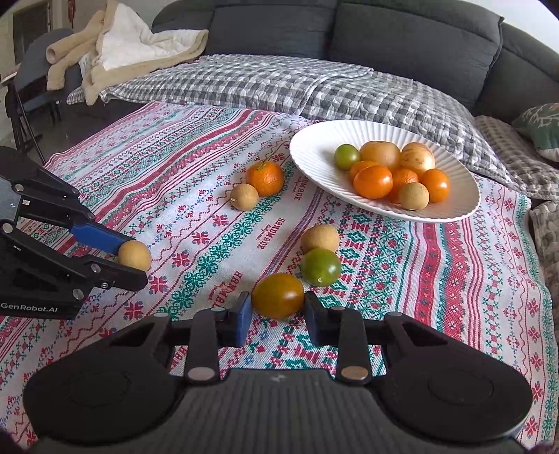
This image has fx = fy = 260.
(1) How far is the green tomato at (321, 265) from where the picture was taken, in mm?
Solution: The camera is 173 millimeters from the green tomato at (321, 265).
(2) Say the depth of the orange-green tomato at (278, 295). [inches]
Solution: 5.4 inches or so.
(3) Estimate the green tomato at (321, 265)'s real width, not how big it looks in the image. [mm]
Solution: About 28 millimeters.
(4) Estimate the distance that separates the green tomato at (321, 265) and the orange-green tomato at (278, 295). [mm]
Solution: I get 48 millimeters.
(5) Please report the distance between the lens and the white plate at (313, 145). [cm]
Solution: 28.0 centimeters from the camera.
